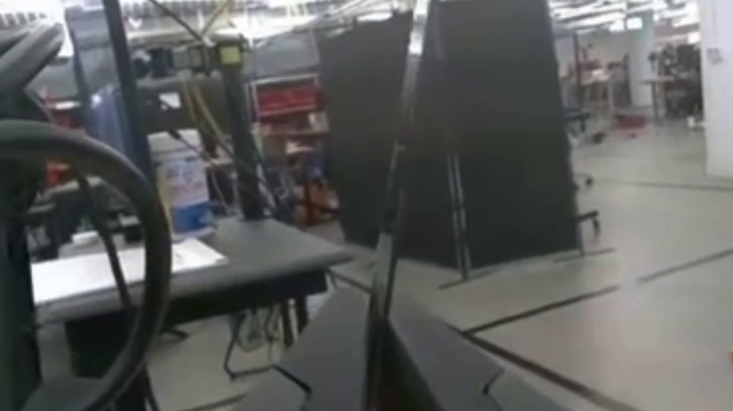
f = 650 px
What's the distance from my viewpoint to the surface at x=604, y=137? 5.70 metres.
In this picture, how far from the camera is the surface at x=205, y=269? 0.98 metres.
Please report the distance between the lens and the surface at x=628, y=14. 5.56 metres.
